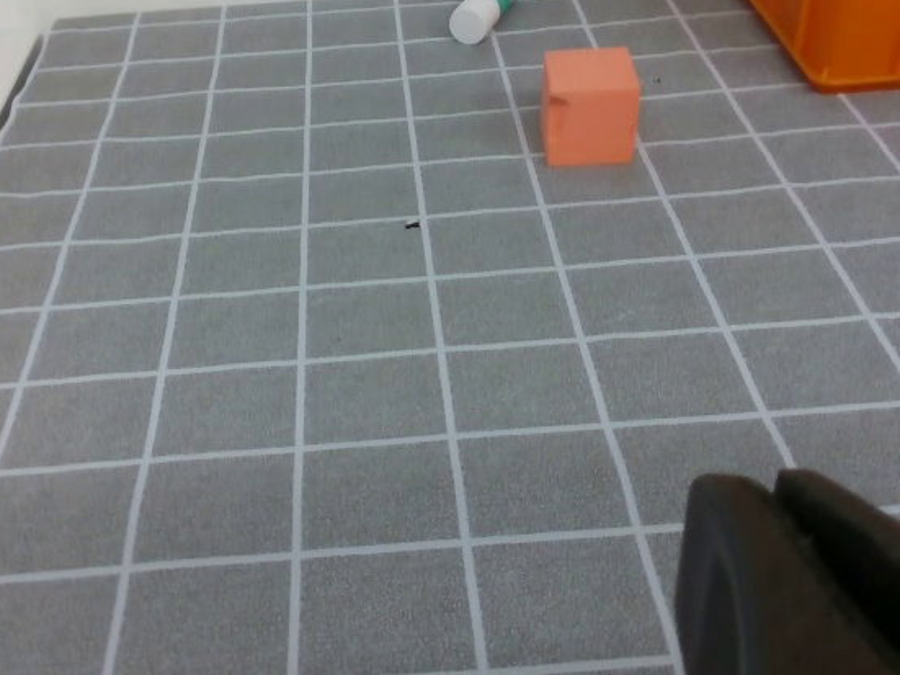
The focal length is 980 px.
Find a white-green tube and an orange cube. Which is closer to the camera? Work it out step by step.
White-green tube: pixel (477, 13), depth: about 52.9 cm
Orange cube: pixel (590, 103), depth: about 41.4 cm
Depths: 41.4 < 52.9
Answer: orange cube
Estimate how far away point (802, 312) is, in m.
0.35
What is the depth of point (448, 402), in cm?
33.0
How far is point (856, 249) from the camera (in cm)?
37.5
